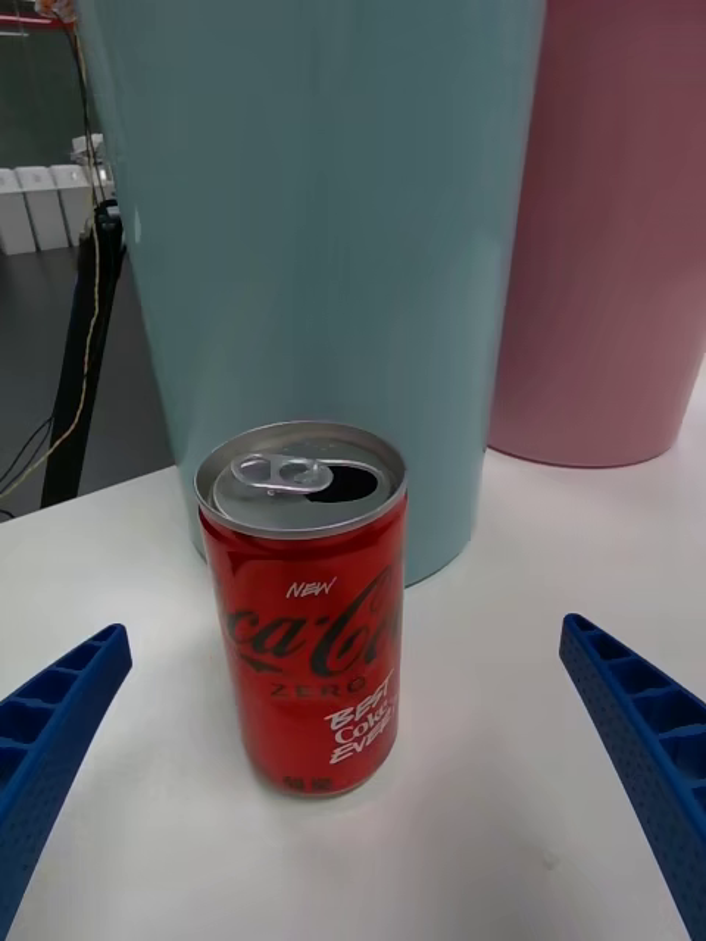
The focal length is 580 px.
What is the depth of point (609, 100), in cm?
24.1
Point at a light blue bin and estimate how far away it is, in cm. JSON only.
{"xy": [341, 210], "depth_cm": 16.5}
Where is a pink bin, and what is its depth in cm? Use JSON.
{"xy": [606, 315], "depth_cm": 28.9}
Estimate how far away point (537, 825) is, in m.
0.166
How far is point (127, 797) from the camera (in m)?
0.178
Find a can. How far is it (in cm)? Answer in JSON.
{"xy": [305, 553], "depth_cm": 12.6}
